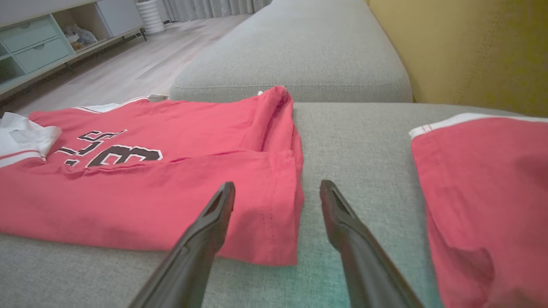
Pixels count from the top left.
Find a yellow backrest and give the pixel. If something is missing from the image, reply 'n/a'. (x=471, y=51)
